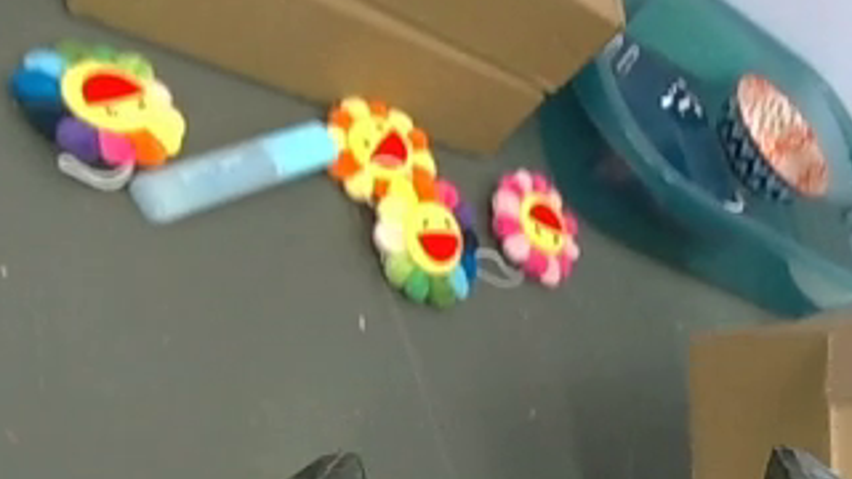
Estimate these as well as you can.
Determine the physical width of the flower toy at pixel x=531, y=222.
6.7cm
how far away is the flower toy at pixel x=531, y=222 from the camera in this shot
63.0cm
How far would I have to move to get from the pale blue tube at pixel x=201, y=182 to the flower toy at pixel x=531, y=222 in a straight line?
21.7cm
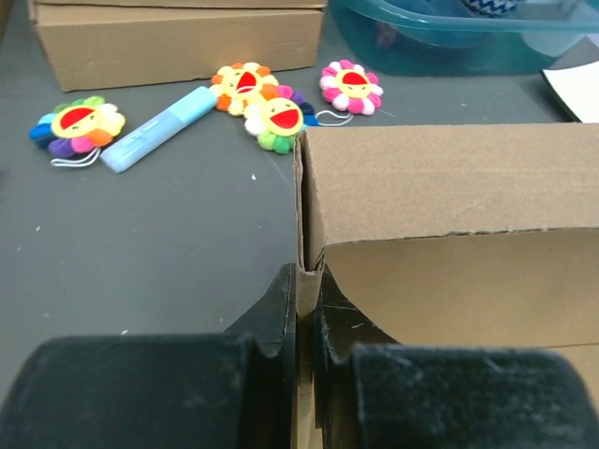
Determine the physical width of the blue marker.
2.1cm
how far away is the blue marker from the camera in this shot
29.8cm
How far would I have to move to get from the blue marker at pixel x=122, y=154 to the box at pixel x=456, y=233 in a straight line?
28.4cm
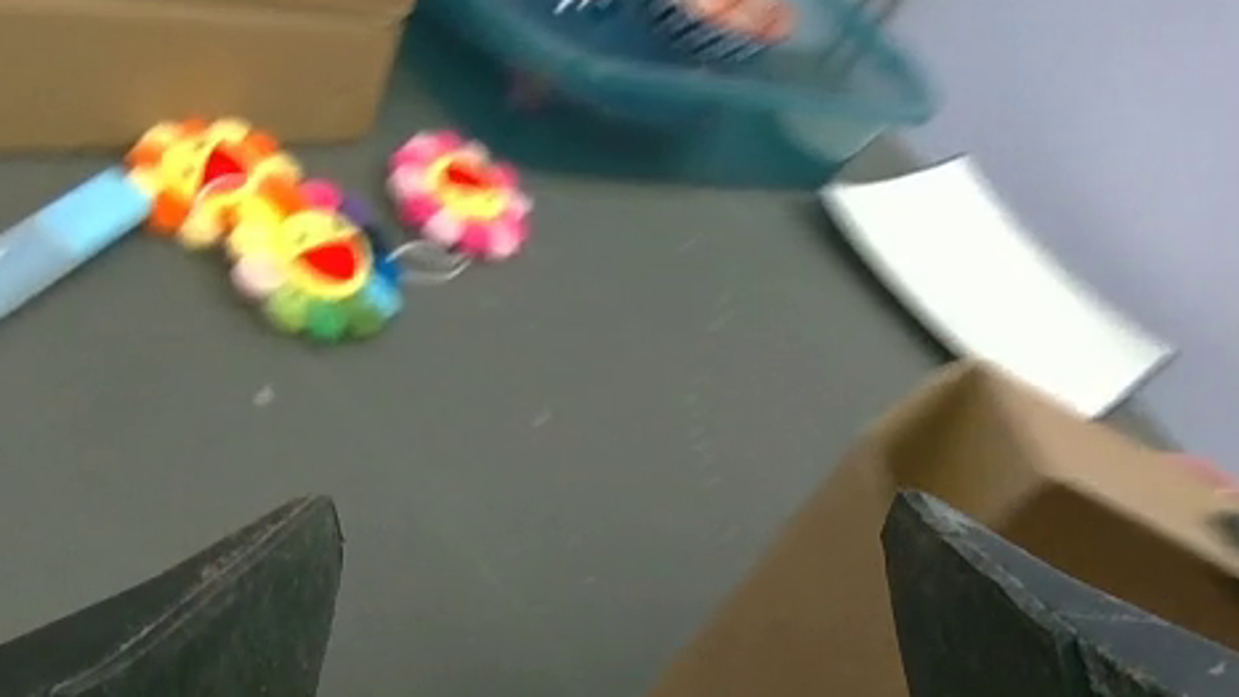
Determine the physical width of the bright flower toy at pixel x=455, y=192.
7.0cm
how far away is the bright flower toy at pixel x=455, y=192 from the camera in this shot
48.2cm
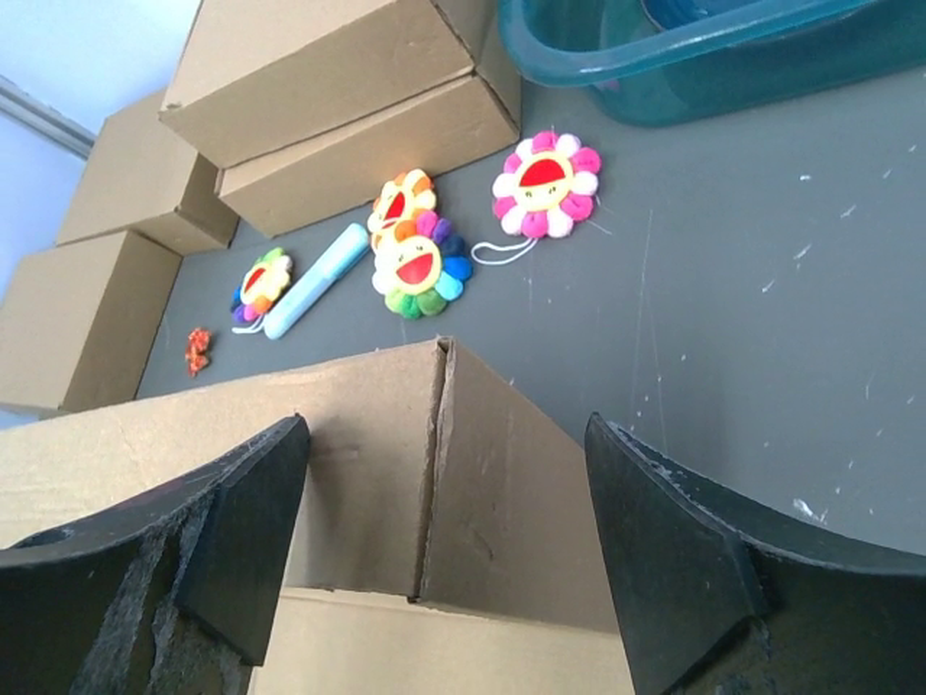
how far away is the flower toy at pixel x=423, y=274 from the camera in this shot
38.0cm
